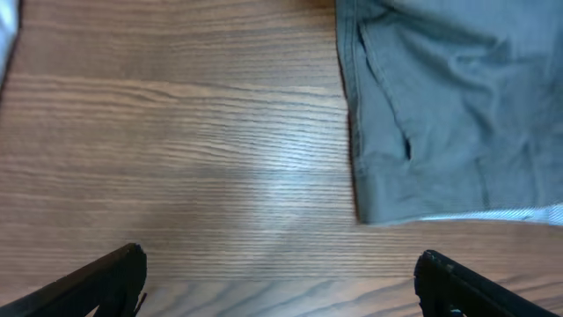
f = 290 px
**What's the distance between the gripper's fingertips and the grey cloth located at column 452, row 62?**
Around 0.272 m, I'd say.

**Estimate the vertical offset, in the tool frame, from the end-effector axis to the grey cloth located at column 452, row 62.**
Move 0.036 m up.

